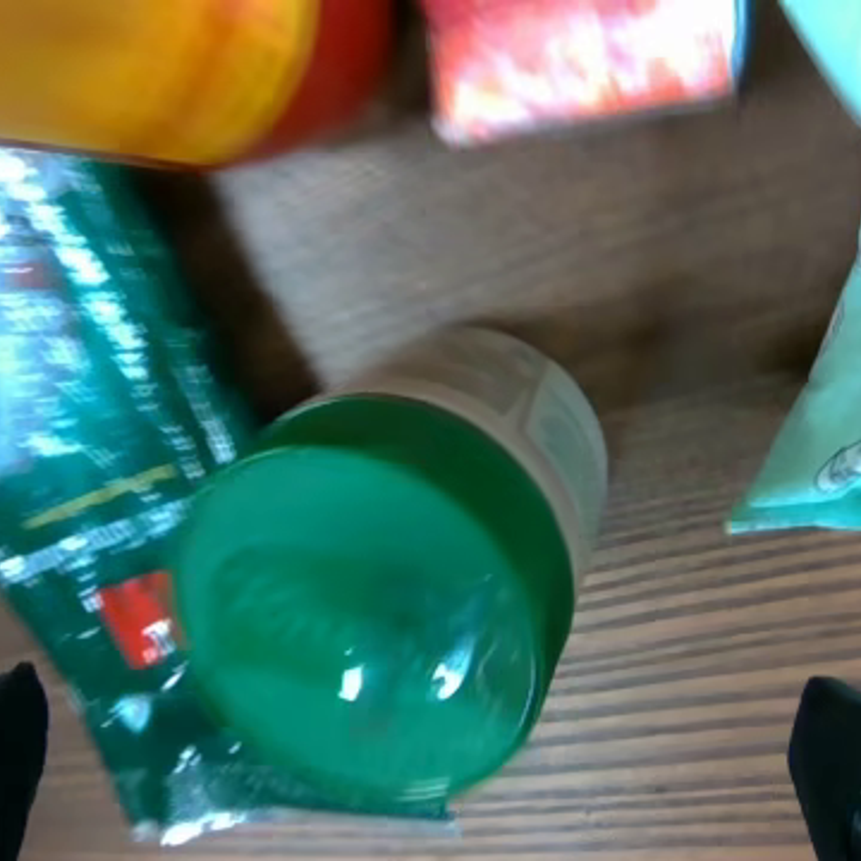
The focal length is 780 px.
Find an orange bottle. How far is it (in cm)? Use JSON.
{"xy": [182, 82], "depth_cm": 11.3}
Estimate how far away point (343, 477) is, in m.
0.112
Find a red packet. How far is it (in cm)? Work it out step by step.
Location: (546, 63)
Opposite edges: (436, 71), (737, 71)
Size in pixels = 737 - 436 = 301 px
True size ≈ 5.3 cm
Distance from the camera = focal length * true size / size in pixels = 780 * 5.3 / 301 = 13.7 cm
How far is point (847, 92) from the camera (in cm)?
11.8
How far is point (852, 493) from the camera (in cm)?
13.3
